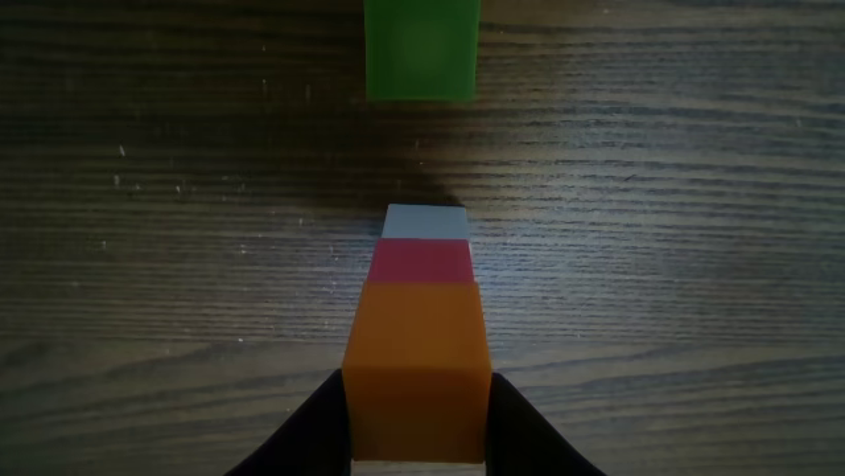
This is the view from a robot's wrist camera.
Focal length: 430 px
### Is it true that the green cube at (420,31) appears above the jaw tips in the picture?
yes

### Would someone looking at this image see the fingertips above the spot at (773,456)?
yes

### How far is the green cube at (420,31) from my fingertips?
83 millimeters

